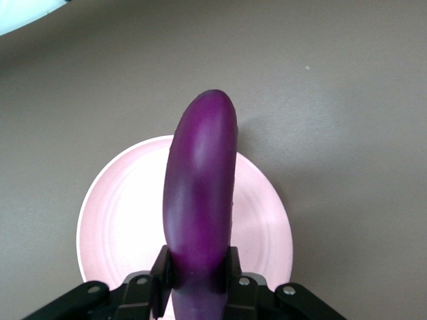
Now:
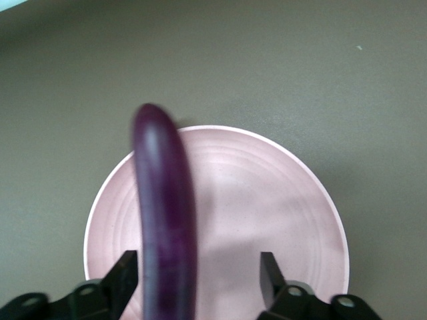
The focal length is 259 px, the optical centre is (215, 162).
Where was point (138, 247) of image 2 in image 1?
[123, 238]
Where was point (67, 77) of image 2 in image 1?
[60, 93]
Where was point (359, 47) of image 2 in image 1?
[307, 67]
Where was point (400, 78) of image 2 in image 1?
[341, 93]
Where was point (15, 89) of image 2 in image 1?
[15, 103]
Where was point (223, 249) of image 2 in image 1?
hidden
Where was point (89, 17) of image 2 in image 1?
[79, 40]
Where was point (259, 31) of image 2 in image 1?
[224, 53]
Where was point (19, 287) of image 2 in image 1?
[23, 274]
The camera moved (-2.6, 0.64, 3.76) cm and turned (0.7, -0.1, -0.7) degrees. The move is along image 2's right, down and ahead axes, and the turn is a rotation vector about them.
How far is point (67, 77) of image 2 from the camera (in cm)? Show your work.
Match in image 1: (60, 93)
Lens distortion: small
Without the rotation = (60, 93) rotated by (-0.7, 0.1, 0.7) degrees = (62, 95)
Shift in y = 95 - 77 = 18 px
Pixels from centre = 95 - 162 = -67 px
Depth = (focal length * move down - pixels from centre * move ahead) / shift = (259 * 0.64 - (-67) * 3.76) / 18 = (165.76 - (-251.92)) / 18 = 417.68 / 18 = 23.2 cm
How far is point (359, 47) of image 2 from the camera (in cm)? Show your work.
Match in image 1: (307, 67)
Lens distortion: small
Without the rotation = (307, 67) rotated by (-0.7, 0.1, 0.7) degrees = (308, 72)
Shift in x = 308 - 359 = -51 px
Pixels from centre = 308 - 215 = 93 px
Depth = (focal length * move right - pixels from centre * move ahead) / shift = (259 * (-2.6) - 93 * 3.76) / (-51) = (-673.4 - 349.68) / (-51) = -1023.08 / (-51) = 20.1 cm
